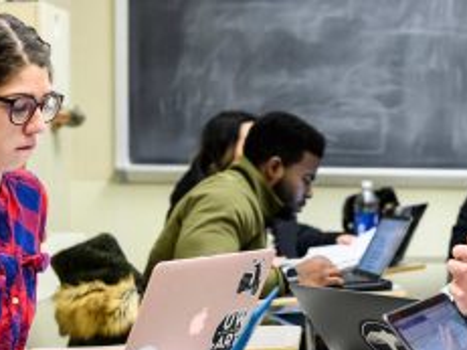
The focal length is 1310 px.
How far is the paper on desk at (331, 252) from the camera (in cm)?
433.2
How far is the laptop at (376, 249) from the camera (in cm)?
432.0
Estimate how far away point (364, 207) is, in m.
5.320
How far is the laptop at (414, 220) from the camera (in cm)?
455.5
